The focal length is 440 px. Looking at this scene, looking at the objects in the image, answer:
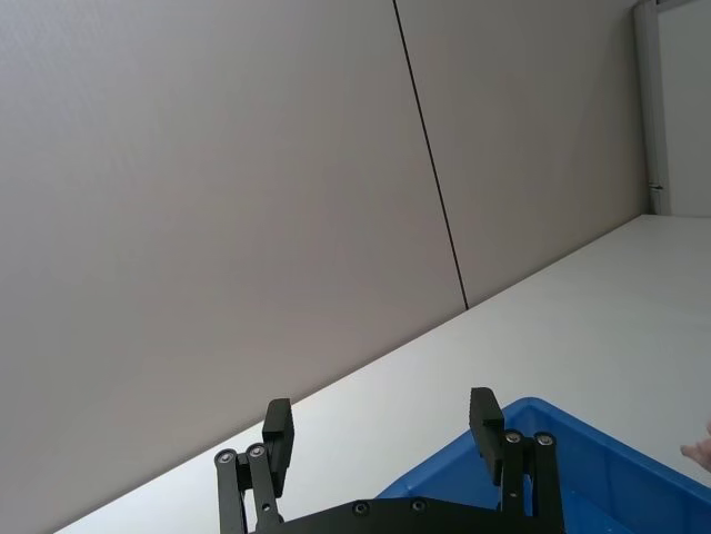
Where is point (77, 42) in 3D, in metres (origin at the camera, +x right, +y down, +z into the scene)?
(-0.254, -0.197, 0.393)

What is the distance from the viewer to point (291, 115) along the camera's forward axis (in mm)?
490

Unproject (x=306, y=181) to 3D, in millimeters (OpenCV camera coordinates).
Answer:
(-59, -90, 506)

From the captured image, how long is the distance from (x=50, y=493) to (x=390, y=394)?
1.150 feet

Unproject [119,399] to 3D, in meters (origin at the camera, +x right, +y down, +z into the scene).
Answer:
(-0.239, 0.140, 0.437)

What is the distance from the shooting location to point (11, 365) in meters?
0.390

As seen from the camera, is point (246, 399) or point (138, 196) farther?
point (246, 399)

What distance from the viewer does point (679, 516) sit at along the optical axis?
0.240 m

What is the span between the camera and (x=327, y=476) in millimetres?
406

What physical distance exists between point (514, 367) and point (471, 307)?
169 mm

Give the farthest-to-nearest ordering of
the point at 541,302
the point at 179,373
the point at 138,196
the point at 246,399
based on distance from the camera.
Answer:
1. the point at 541,302
2. the point at 246,399
3. the point at 179,373
4. the point at 138,196

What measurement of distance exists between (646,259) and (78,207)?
727mm

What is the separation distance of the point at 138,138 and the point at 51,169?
80 mm

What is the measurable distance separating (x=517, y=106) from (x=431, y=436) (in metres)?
0.469

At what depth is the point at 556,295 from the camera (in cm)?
61.1

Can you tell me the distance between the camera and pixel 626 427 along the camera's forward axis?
36.5 centimetres

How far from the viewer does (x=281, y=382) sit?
522mm

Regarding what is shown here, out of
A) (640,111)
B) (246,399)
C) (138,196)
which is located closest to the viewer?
(138,196)

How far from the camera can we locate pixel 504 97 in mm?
616

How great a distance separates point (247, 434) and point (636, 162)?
2.503ft

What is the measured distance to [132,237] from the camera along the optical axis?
428 millimetres

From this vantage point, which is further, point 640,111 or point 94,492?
point 640,111

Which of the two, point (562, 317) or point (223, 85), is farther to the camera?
point (562, 317)
